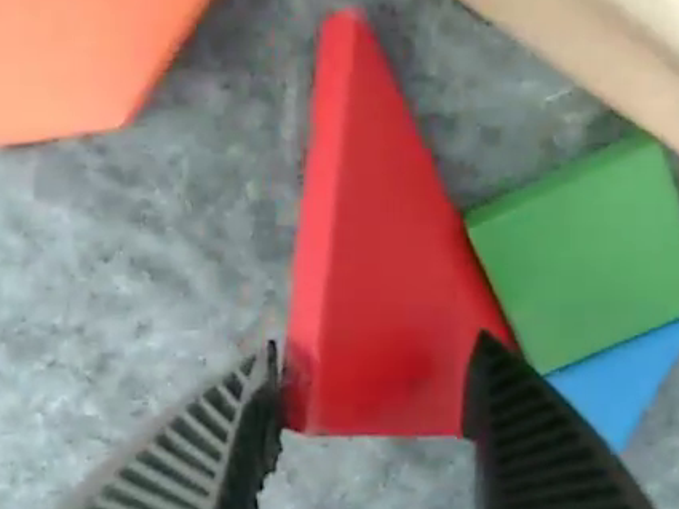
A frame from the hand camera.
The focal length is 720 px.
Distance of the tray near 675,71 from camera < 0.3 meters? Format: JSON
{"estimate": true}
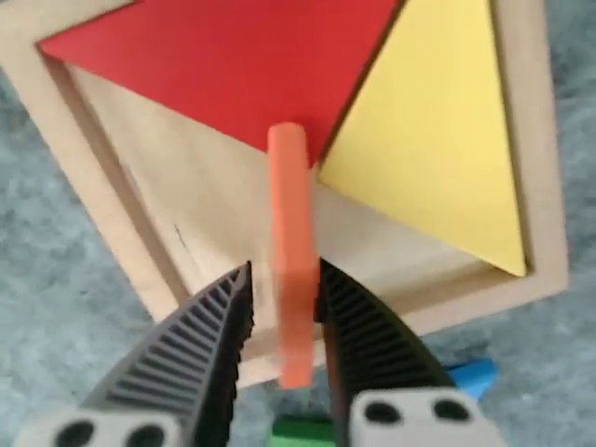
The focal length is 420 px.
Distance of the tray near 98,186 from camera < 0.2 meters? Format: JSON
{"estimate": true}
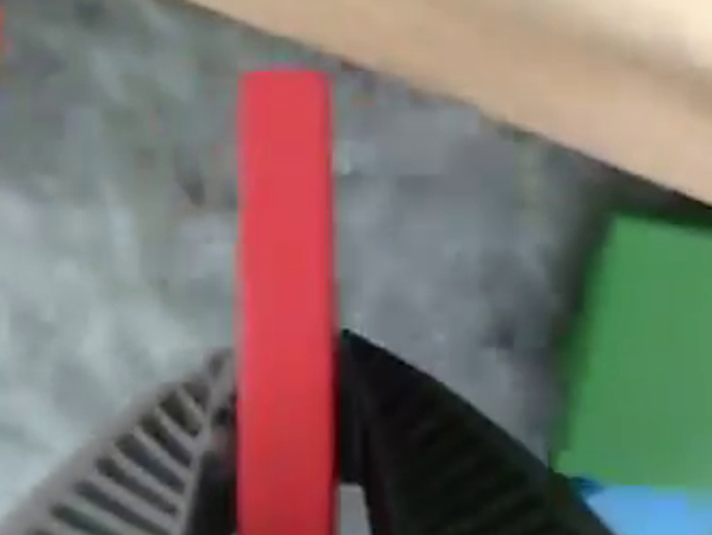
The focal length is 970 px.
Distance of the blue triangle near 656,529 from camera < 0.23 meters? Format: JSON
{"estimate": true}
